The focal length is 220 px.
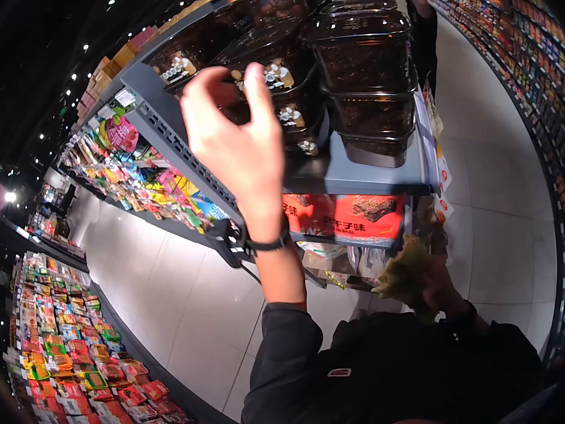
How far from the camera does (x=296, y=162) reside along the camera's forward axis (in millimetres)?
352

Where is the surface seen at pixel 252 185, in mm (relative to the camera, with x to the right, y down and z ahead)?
(-27, -24, 198)

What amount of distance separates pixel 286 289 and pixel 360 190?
19.1cm

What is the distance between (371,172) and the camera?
300 mm

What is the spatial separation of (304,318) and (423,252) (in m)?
0.21

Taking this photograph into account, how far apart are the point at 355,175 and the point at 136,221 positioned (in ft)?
12.62

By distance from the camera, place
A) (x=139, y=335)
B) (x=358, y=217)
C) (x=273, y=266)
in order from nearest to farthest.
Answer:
1. (x=273, y=266)
2. (x=358, y=217)
3. (x=139, y=335)

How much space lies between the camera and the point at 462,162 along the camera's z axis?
1.73m

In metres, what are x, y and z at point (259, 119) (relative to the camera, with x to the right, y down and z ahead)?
(-0.020, -0.078, 0.171)

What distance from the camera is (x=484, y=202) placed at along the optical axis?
1.42m

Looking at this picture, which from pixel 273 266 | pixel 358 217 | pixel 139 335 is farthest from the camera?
pixel 139 335

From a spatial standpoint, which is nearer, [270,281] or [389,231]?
[270,281]

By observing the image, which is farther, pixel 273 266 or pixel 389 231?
pixel 389 231

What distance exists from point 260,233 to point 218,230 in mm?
50

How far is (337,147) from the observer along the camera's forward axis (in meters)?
0.34

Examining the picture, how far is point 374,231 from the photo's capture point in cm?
48.4

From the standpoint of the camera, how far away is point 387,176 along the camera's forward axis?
288 millimetres

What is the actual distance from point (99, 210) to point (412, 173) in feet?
21.20

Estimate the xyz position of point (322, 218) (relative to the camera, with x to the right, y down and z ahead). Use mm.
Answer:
(98, 16, 528)

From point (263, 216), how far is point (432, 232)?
640mm

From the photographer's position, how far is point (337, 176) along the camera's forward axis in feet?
1.05

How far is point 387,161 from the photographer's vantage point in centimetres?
29.0
